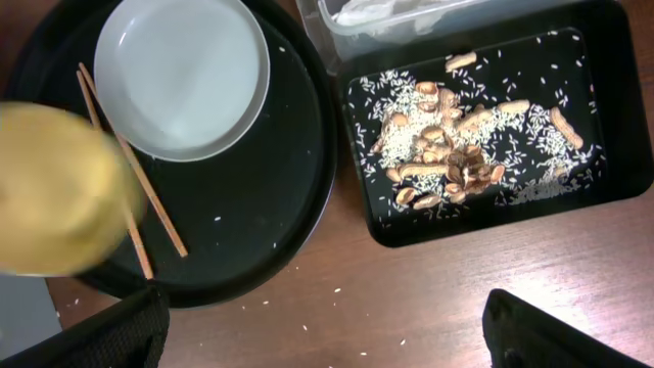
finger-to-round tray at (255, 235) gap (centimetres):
27.8
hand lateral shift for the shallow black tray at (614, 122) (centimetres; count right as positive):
+28.9
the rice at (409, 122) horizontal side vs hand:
right
